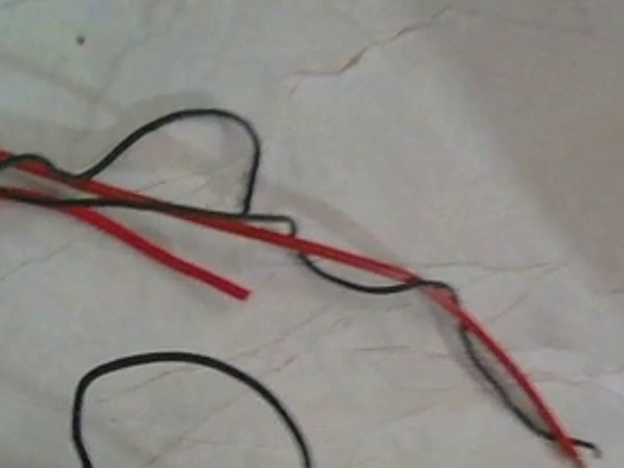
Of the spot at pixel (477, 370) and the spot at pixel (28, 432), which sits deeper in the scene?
spot at pixel (477, 370)
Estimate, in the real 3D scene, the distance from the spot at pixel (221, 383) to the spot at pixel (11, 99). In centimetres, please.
7.6
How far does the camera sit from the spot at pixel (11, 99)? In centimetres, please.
19.0
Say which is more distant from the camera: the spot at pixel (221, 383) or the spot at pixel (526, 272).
spot at pixel (526, 272)
